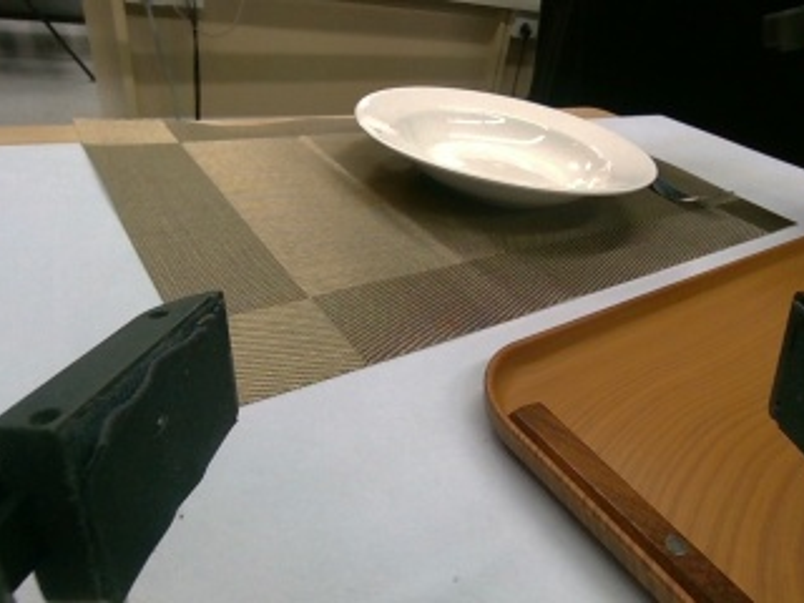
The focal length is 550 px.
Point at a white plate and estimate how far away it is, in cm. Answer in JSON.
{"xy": [508, 149], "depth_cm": 44.4}
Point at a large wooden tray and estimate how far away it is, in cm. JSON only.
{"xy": [626, 395], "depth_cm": 21.8}
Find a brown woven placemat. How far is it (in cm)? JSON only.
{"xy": [365, 265], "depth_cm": 27.5}
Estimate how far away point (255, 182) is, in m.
0.333
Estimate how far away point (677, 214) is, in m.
0.412
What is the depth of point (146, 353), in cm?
6.9
